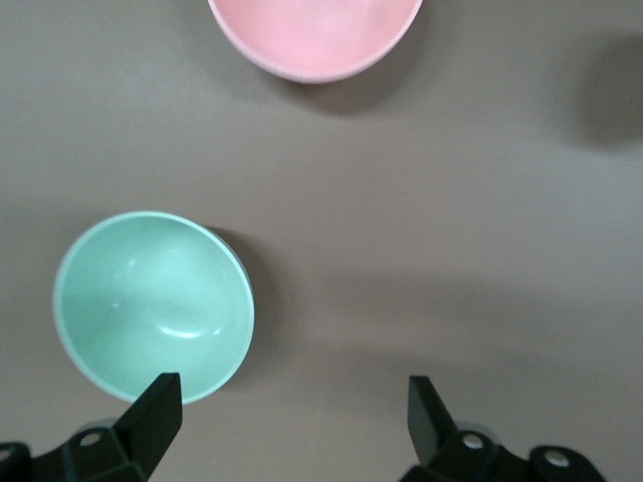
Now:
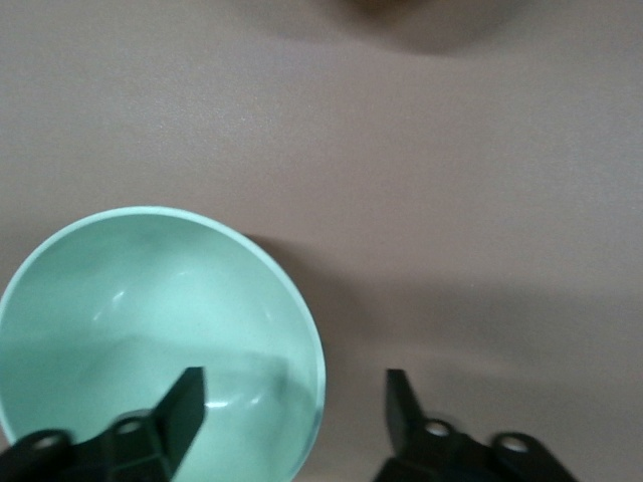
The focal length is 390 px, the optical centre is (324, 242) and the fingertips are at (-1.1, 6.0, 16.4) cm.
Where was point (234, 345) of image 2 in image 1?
[204, 298]
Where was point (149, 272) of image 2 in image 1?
[151, 249]
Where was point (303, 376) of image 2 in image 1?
[243, 320]
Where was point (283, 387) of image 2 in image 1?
[233, 325]
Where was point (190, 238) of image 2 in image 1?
[178, 229]
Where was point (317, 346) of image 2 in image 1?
[251, 304]
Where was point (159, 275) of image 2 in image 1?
[157, 253]
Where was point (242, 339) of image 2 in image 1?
[209, 295]
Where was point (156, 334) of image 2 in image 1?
[154, 289]
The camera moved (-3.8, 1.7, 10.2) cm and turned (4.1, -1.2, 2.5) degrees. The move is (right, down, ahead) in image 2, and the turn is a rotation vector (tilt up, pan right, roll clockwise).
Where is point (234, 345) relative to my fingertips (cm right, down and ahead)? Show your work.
In image 1: (204, 298)
Lens distortion: small, but the shift is too small to rely on once the turn is undone
Depth by eye ≈ 19.4 cm
Right of the camera = (x - centre x) × depth / focal length = (234 - 324) × 19.4 / 390 = -4.5 cm
Down from the camera = (y - centre y) × depth / focal length = (345 - 242) × 19.4 / 390 = 5.1 cm
From the fingertips = (right, down, depth) - fingertips = (-4.5, 5.1, 19.4) - (-1.1, 6.0, 16.4) = (-3.4, -0.9, 3.0) cm
If I closed now, would that point be between the fingertips? no
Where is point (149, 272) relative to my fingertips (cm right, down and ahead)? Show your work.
In image 1: (151, 249)
Lens distortion: small, but the shift is too small to rely on once the turn is undone
Depth by eye ≈ 18.8 cm
Right of the camera = (x - centre x) × depth / focal length = (149 - 324) × 18.8 / 390 = -8.4 cm
Down from the camera = (y - centre y) × depth / focal length = (272 - 242) × 18.8 / 390 = 1.4 cm
From the fingertips = (right, down, depth) - fingertips = (-8.4, 1.4, 18.8) - (-1.1, 6.0, 16.4) = (-7.3, -4.6, 2.4) cm
If I closed now, would that point be between the fingertips? no
